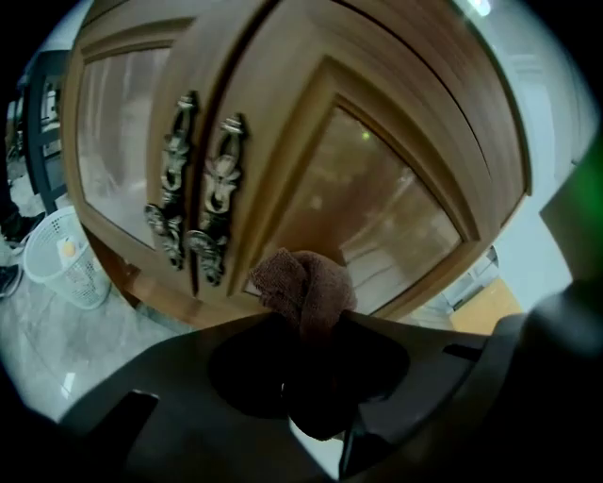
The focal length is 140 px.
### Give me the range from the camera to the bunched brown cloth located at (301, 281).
3.2 inches

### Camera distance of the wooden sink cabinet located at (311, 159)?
2.8 inches

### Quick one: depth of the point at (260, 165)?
2.7 inches

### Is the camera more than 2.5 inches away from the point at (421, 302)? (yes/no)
Yes

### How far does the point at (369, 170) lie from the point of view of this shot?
2.9 inches

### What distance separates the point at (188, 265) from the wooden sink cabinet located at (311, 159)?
5.3 inches

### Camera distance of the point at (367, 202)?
3.4 inches

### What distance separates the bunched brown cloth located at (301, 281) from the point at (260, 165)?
2.7 inches

